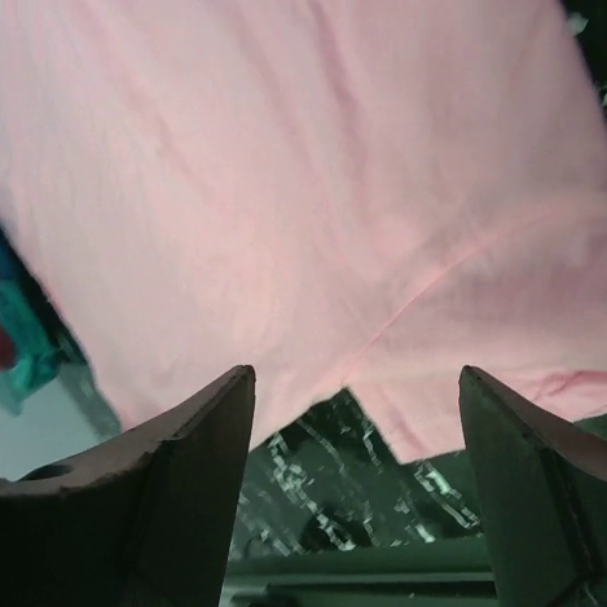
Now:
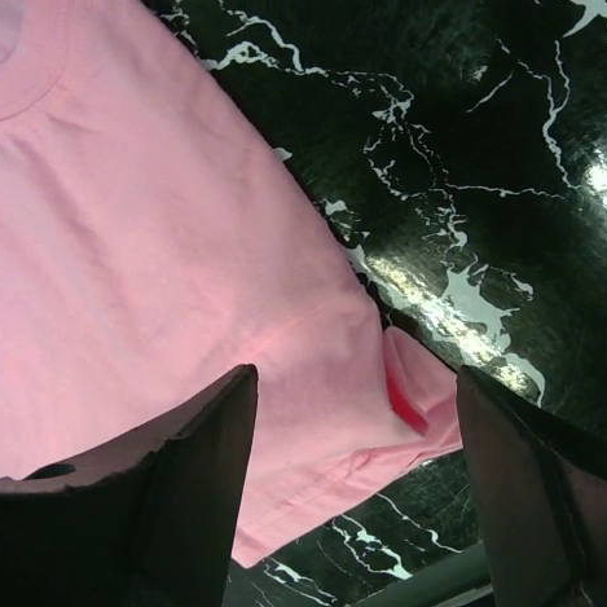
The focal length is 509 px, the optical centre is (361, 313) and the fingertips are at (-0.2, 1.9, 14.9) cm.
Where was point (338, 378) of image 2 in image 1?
[565, 286]
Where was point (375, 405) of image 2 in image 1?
[603, 323]
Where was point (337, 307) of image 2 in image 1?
[584, 209]
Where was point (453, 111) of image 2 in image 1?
out of view
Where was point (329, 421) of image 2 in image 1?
[543, 327]
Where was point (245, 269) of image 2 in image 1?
[494, 153]
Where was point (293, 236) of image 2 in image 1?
[558, 121]
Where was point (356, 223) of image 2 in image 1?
out of view
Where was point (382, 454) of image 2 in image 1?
[585, 383]
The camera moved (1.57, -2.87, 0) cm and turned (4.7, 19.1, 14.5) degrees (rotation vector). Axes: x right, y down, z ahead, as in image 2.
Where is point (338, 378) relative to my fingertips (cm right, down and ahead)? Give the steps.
Same point in image 1: (565, 286)
Lens distortion: small
With the camera's turn undone = (565, 286) rotated by (-4.7, -19.1, -14.5) degrees = (380, 302)
Shift in y = 302 - 378 = -76 px
Pixels from centre = 302 - 313 = -11 px
Depth = (focal length * move down - pixels from centre * move ahead) / shift = (509 * (-2.87) - (-11) * 0) / (-76) = (-1460.83 - 0) / (-76) = -1460.83 / (-76) = 19.2 cm
Right of the camera = (x - centre x) * depth / focal length = (338 - 361) * 19.2 / 509 = -0.9 cm
Down from the camera = (y - centre y) * depth / focal length = (378 - 313) * 19.2 / 509 = 2.5 cm
From the fingertips = (right, down, depth) - fingertips = (-0.9, 2.5, 19.2) - (-0.2, 1.9, 14.9) = (-0.7, 0.6, 4.3) cm
Would closing now pinch that exact spot? no
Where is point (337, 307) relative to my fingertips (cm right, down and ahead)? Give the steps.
Same point in image 1: (584, 209)
Lens distortion: small
With the camera's turn undone = (584, 209) rotated by (-4.7, -19.1, -14.5) degrees = (377, 230)
Shift in y = 230 - 307 = -77 px
Pixels from centre = 230 - 313 = -83 px
Depth = (focal length * move down - pixels from centre * move ahead) / shift = (509 * (-2.87) - (-83) * 0) / (-77) = (-1460.83 - 0) / (-77) = -1460.83 / (-77) = 19.0 cm
Right of the camera = (x - centre x) * depth / focal length = (337 - 361) * 19.0 / 509 = -0.9 cm
Down from the camera = (y - centre y) * depth / focal length = (307 - 313) * 19.0 / 509 = -0.2 cm
From the fingertips = (right, down, depth) - fingertips = (-0.9, -0.2, 19.0) - (-0.2, 1.9, 14.9) = (-0.7, -2.1, 4.1) cm
Would closing now pinch that exact spot? no
